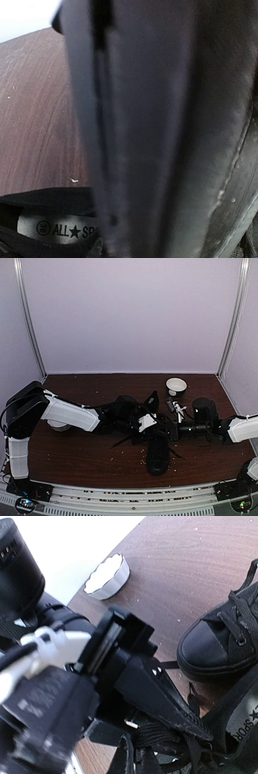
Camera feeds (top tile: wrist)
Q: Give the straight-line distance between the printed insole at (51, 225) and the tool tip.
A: 8.0cm
